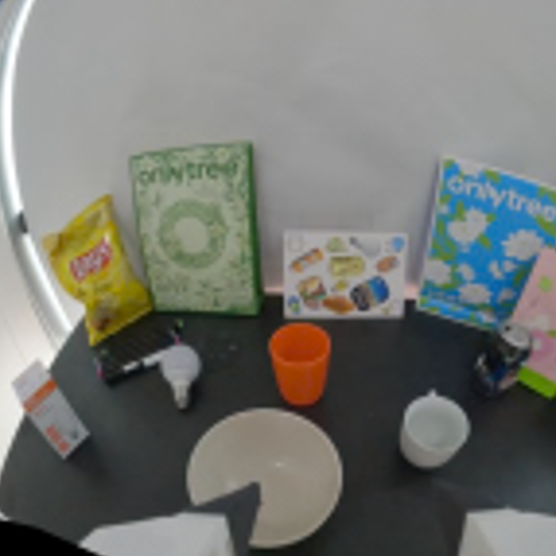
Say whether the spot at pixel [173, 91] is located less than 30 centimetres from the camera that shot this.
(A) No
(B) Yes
A
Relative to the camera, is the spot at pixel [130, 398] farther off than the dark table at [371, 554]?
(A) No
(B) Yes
B
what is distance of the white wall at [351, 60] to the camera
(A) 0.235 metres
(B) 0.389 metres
B
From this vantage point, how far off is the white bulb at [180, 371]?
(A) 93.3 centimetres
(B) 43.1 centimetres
B
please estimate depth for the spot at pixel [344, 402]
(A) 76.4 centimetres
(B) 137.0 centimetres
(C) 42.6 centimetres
C
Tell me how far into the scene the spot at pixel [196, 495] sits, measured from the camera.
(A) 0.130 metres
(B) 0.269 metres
B
